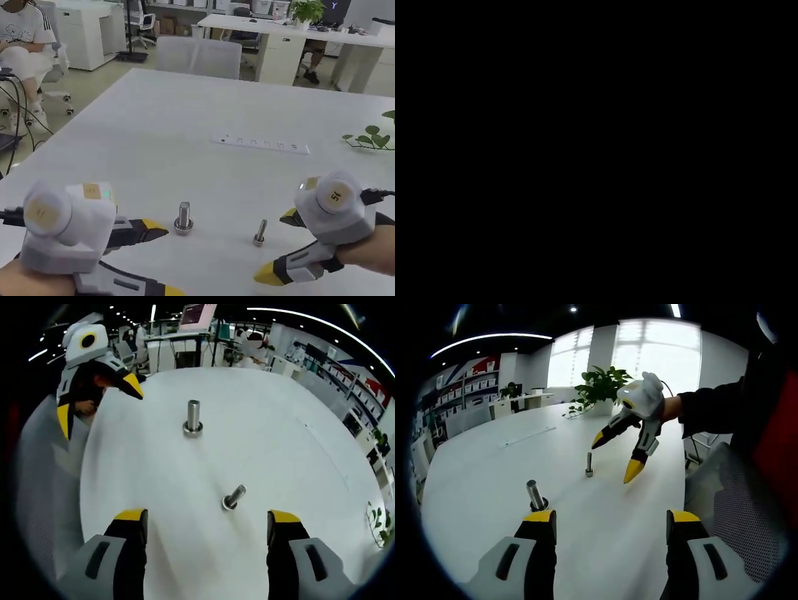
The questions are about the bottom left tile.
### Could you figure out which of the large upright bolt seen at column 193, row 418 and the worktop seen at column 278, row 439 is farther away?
worktop

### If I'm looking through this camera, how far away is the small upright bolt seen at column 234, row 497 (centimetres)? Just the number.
13.6

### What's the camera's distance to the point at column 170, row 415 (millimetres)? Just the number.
269

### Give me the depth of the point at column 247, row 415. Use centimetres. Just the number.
29.1

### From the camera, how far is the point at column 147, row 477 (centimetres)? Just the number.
18.1

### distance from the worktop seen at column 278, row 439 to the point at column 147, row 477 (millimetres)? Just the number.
266

